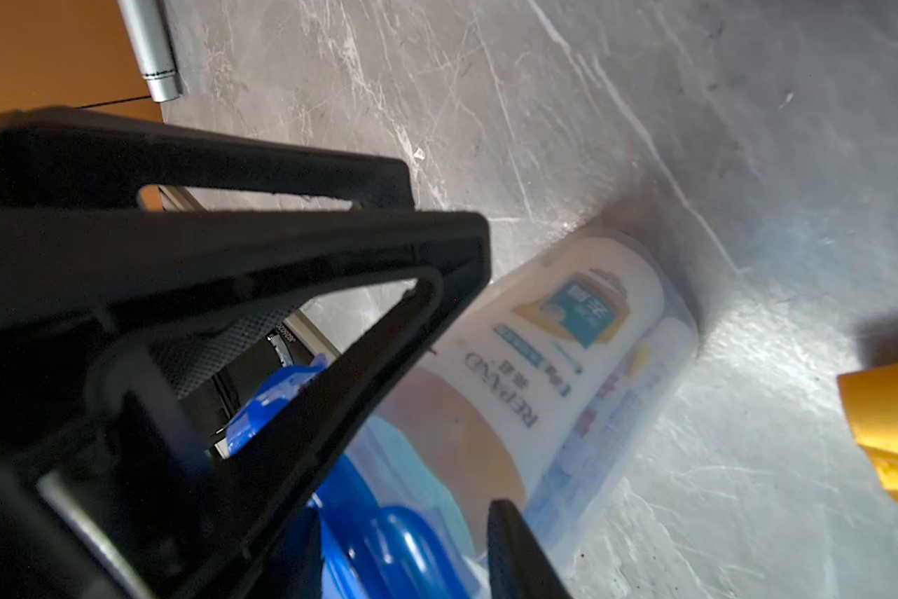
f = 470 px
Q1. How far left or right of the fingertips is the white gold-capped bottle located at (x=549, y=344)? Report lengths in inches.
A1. 1.6 inches to the right

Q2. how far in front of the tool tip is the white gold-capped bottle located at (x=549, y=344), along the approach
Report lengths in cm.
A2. 4.9 centimetres

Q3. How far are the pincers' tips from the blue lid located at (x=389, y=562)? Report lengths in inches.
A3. 0.3 inches

